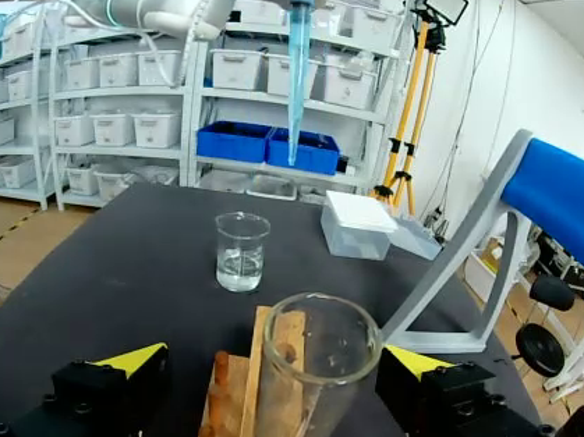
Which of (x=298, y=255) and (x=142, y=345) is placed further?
(x=298, y=255)

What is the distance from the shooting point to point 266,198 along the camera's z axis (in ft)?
2.13

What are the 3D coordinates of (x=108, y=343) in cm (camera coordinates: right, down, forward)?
(-19.0, 12.5, 24.0)

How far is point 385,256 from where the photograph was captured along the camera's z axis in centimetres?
49.9

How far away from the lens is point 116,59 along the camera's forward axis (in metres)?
1.47

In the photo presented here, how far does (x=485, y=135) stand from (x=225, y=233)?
8.949 ft

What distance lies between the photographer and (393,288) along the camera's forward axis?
415mm

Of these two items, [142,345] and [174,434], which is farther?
[142,345]

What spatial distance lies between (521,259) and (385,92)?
1.89 m

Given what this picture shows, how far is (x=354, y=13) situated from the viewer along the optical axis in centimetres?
137.7

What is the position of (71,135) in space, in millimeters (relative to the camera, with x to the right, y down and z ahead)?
(-1552, -641, 1614)

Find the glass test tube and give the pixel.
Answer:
(298, 395)

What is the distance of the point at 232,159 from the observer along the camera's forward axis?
5.593ft

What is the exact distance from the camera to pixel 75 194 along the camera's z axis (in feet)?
6.21

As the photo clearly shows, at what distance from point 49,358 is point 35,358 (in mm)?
18

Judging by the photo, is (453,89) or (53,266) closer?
(53,266)

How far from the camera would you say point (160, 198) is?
56.8 cm

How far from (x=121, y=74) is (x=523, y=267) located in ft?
11.97
